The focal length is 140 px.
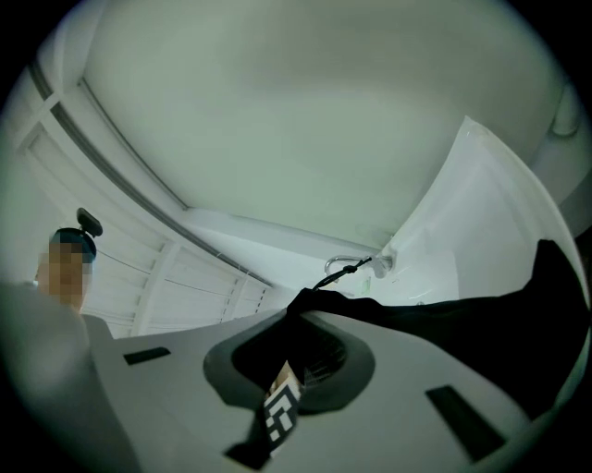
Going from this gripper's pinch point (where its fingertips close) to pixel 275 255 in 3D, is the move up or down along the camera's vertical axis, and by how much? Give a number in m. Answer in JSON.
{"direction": "down", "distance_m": 0.079}

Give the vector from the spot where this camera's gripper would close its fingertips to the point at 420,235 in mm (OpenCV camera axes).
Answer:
(370, -61, 220)

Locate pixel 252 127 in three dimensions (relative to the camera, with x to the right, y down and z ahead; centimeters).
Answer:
(-14.1, -36.9, 38.8)

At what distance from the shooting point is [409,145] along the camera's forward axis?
0.275m

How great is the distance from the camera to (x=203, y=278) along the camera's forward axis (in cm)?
205.4

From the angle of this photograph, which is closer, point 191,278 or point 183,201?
point 183,201

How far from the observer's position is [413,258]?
0.362 metres

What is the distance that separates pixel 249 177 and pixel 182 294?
6.981 feet

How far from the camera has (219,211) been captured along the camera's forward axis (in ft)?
3.477

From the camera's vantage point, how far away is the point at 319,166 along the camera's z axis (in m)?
0.455

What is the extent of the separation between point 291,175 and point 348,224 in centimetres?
36.8

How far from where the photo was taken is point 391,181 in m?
0.393

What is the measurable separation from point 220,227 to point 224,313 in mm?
2621

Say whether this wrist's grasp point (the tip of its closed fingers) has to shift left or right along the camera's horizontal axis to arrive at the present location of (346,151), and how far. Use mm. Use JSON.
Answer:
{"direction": "right", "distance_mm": 162}

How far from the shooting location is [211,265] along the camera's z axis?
2.171 metres

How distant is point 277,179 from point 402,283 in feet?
2.130

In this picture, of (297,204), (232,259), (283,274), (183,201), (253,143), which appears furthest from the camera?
(232,259)

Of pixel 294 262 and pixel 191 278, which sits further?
pixel 191 278

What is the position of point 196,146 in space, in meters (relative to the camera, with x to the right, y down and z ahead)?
(-0.463, -0.432, 0.509)

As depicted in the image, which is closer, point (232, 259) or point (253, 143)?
point (253, 143)

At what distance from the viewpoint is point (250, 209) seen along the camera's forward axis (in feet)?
2.873

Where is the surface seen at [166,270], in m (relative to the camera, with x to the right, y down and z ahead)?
(-1.531, 0.384, 1.295)

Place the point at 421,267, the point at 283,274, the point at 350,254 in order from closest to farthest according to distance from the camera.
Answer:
the point at 421,267 < the point at 350,254 < the point at 283,274

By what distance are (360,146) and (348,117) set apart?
3.53 inches

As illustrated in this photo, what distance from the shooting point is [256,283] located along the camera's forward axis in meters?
3.565

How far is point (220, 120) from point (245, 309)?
13.244 ft

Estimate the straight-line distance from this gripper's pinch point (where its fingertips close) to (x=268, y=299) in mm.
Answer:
4894
